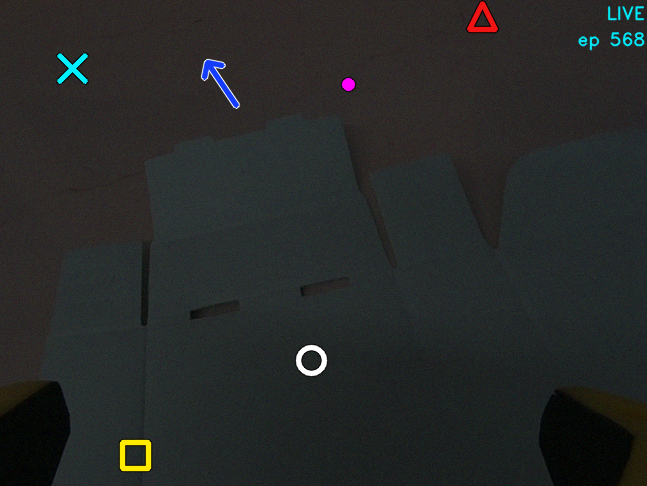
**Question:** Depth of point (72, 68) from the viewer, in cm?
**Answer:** 34.2 centimetres

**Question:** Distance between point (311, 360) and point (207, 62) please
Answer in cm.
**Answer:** 22.5 centimetres

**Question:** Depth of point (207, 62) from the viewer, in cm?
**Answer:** 31.6 centimetres

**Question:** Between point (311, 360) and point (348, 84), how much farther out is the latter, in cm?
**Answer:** 10.1 centimetres

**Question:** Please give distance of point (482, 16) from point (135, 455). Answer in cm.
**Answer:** 30.0 centimetres

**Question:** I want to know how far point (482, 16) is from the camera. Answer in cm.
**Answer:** 30.0 centimetres

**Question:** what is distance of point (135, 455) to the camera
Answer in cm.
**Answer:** 16.4 centimetres

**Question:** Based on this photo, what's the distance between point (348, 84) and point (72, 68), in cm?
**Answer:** 21.1 centimetres

